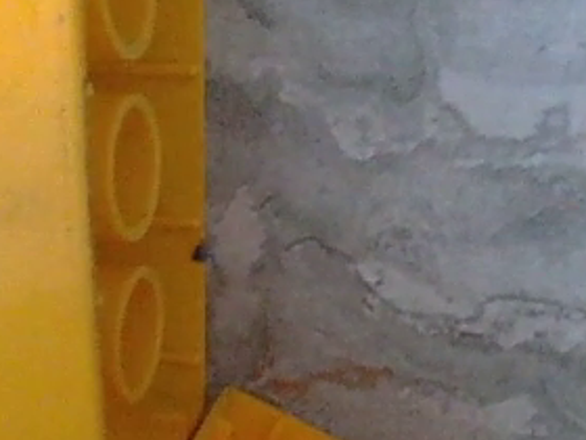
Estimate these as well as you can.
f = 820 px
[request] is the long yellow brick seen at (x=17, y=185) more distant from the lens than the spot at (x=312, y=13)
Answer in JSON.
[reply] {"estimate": false}
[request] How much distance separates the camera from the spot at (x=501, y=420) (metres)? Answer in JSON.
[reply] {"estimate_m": 0.090}
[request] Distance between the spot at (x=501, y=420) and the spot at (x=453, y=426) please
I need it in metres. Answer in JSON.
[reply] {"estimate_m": 0.005}
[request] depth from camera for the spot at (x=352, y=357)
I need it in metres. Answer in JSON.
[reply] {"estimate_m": 0.092}
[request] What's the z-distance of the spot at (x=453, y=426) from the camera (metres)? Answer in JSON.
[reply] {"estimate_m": 0.092}
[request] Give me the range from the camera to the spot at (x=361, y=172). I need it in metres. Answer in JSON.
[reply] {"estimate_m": 0.087}
